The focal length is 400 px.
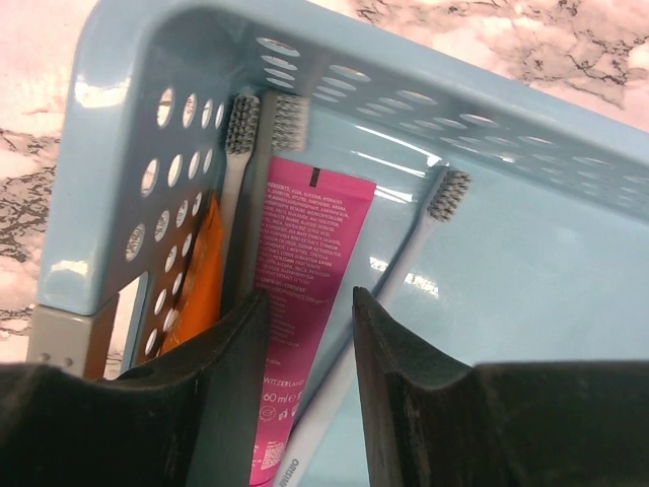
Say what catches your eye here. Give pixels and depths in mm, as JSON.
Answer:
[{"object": "orange tube", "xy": [202, 274], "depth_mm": 134}, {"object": "pink toothpaste tube", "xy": [308, 228], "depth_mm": 146}, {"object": "white-handled toothbrush", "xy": [431, 217], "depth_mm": 159}]

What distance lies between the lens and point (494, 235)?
0.166 metres

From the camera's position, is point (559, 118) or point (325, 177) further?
point (325, 177)

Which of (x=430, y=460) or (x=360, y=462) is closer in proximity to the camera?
(x=430, y=460)

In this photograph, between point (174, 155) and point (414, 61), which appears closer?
point (414, 61)

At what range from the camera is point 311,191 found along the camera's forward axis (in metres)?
0.144

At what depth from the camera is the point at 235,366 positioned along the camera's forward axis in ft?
0.304

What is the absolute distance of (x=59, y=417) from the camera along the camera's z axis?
3.8 cm

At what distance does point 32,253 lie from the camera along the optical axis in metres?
0.152

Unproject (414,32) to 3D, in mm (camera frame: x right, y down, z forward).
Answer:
(31, -77, 143)

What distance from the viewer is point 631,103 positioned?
0.158 m

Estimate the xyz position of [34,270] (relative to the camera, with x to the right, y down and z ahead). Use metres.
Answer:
(-0.115, 0.009, 0.154)

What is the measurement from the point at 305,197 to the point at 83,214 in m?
0.083

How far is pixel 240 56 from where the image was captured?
0.097 meters

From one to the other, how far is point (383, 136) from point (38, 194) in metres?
0.130

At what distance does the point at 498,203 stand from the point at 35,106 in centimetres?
17.6

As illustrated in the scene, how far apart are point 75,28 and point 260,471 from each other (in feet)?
0.570

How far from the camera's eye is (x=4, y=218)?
0.482ft
